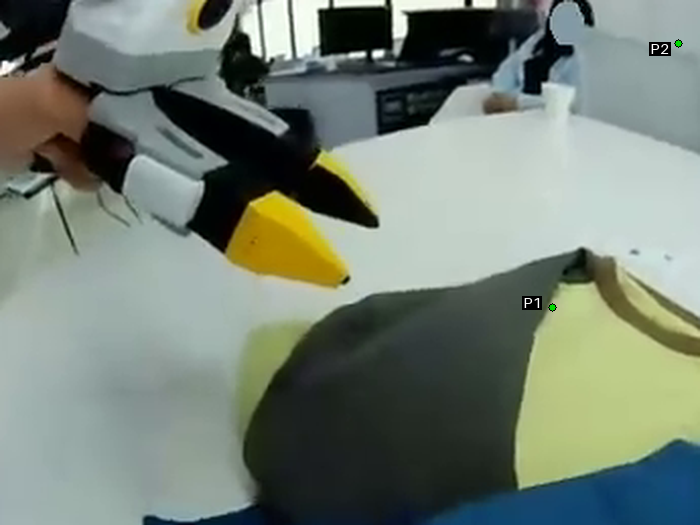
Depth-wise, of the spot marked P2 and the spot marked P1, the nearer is the spot marked P1.
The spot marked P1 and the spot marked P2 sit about 2.466 m from each other.
